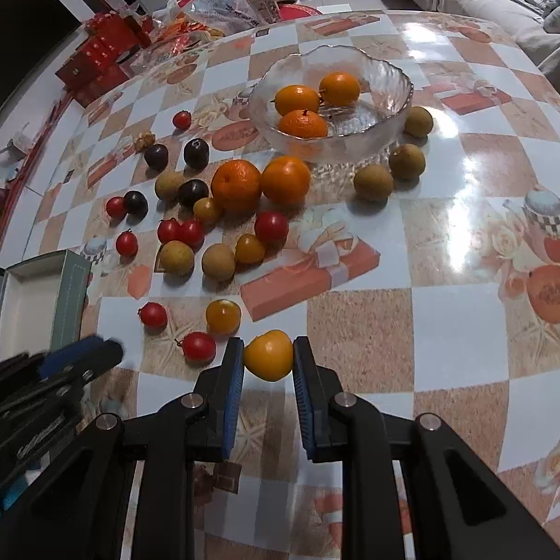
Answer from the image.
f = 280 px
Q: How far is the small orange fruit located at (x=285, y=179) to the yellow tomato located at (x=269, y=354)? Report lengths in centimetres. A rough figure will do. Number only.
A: 12
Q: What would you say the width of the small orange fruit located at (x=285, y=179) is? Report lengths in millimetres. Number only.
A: 33
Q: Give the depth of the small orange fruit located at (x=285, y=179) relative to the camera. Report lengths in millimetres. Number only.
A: 179
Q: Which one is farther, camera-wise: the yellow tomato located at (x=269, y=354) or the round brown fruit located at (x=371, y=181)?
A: round brown fruit
